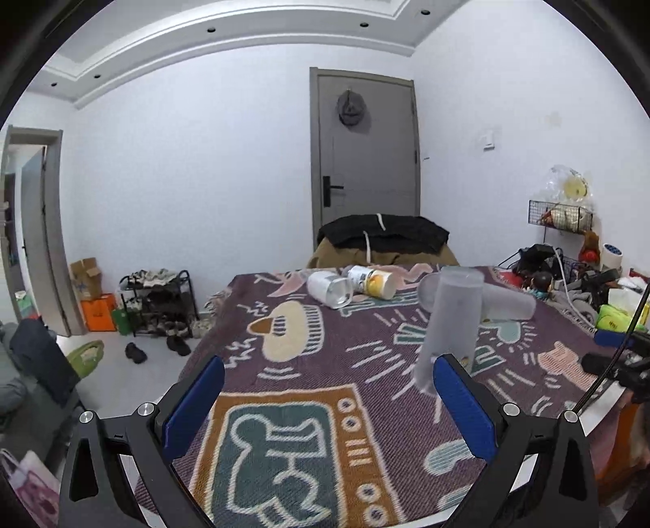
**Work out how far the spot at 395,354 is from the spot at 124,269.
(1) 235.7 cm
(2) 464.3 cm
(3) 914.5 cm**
(1)

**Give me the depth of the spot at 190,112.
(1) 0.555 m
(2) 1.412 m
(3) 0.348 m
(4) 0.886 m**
(2)

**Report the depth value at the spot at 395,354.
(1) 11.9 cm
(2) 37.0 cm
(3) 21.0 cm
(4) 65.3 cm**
(2)

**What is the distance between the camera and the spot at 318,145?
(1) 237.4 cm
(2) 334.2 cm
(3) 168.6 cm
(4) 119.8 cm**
(3)

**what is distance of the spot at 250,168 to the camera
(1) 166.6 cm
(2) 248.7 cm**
(1)

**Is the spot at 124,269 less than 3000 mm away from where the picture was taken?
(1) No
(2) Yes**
(2)

